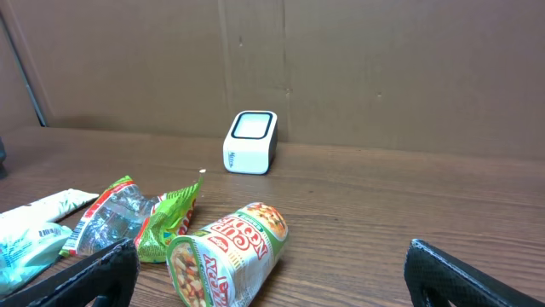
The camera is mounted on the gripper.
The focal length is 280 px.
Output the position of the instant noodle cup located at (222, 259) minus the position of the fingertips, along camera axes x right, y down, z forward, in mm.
(-39, 55, 136)

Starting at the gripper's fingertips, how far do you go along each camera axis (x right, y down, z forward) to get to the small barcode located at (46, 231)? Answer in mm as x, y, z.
(-282, 65, 251)

